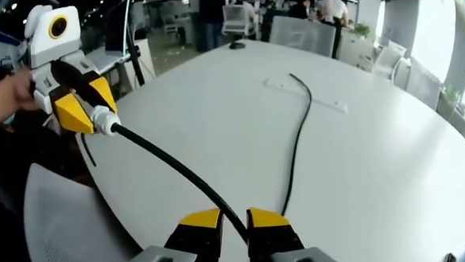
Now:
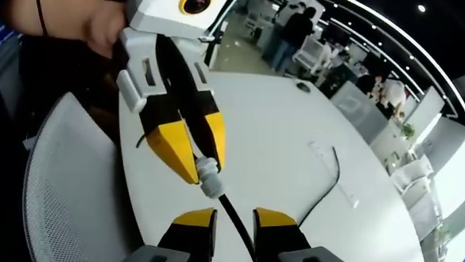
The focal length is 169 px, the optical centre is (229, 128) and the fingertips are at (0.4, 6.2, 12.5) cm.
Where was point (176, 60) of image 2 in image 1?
[64, 67]
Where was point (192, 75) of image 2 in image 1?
[77, 68]
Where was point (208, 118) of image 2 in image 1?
[92, 83]
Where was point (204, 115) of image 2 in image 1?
[89, 83]
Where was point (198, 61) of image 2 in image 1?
[81, 63]
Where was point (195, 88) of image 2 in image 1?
[80, 73]
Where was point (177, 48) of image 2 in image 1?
[65, 62]
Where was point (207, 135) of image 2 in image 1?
[93, 93]
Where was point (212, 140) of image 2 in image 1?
[97, 94]
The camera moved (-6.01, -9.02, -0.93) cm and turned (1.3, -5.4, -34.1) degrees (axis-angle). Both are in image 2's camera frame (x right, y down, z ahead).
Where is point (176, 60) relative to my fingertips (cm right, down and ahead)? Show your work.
Match in image 1: (64, 67)
Lens distortion: too large to triangulate
Estimated depth ≈ 14.2 cm
Right of the camera ≈ -4.9 cm
Down from the camera ≈ -6.3 cm
From the fingertips = (right, down, depth) − fingertips = (-4.9, -6.3, 14.2) − (0.4, 6.2, 12.5) = (-5.3, -12.5, 1.7) cm
Would closing now pinch that exact spot? no
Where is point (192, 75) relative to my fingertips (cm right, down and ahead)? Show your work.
Match in image 1: (77, 68)
Lens distortion: too large to triangulate
Estimated depth ≈ 14.3 cm
Right of the camera ≈ -3.2 cm
Down from the camera ≈ -4.7 cm
From the fingertips = (right, down, depth) − fingertips = (-3.2, -4.7, 14.3) − (0.4, 6.2, 12.5) = (-3.6, -10.9, 1.8) cm
Would closing now pinch that exact spot? no
